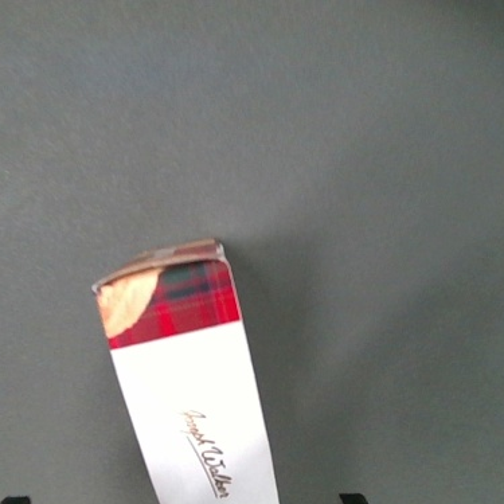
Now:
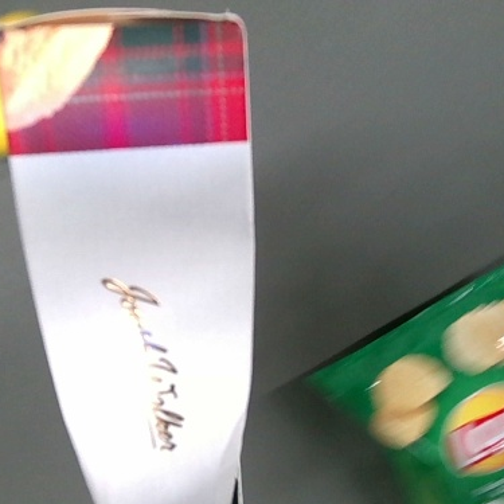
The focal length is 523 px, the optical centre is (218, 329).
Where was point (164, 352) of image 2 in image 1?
moved
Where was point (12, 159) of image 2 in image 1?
moved
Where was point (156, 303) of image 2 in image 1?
moved
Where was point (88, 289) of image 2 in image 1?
moved
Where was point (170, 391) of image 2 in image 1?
moved
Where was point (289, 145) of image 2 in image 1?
out of view
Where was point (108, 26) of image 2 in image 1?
moved
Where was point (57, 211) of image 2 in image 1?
moved
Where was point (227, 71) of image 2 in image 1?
moved
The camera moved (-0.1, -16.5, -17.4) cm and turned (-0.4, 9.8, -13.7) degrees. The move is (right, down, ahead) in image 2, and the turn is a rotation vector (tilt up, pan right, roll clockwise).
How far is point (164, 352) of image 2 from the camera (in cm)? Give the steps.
Same point in image 1: it moved, so can't triangulate
Estimated depth ≈ 9.2 cm
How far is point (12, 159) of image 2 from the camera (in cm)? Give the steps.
Same point in image 1: it moved, so can't triangulate
Estimated depth ≈ 8.4 cm
